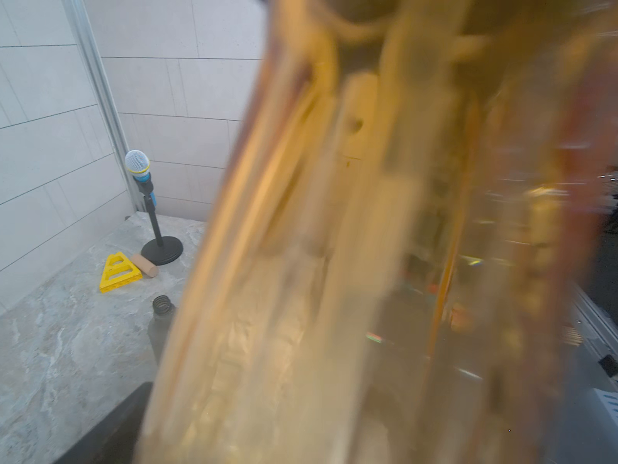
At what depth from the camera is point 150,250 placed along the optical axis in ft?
2.185

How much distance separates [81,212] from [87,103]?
0.893 feet

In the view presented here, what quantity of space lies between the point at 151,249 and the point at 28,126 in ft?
1.186

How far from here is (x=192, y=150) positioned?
0.744 metres

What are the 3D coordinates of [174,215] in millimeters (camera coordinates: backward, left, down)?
(-874, 487, -52)

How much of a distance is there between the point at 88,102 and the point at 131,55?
16.4cm

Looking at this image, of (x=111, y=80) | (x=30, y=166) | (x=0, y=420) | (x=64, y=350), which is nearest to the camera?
(x=0, y=420)

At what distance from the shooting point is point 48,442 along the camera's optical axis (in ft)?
1.070

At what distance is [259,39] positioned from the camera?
58.8cm

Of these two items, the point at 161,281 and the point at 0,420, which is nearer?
the point at 0,420

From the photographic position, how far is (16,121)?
19.19 inches

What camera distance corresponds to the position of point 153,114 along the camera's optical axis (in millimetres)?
707

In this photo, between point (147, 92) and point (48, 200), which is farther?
point (147, 92)

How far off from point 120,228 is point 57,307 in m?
0.292

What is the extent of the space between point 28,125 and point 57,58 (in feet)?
0.552

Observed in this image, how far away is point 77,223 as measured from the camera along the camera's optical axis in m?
0.642

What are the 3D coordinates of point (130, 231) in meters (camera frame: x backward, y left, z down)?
(-0.730, 0.549, 0.000)

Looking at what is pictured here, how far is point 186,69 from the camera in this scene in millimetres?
639

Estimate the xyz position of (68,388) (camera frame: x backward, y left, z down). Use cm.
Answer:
(-38.5, 41.5, 25.2)

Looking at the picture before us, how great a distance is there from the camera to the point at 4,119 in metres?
0.466

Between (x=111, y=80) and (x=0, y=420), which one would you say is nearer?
(x=0, y=420)

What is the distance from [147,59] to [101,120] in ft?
0.686

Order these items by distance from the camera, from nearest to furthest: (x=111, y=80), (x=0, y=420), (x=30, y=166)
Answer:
(x=0, y=420), (x=30, y=166), (x=111, y=80)
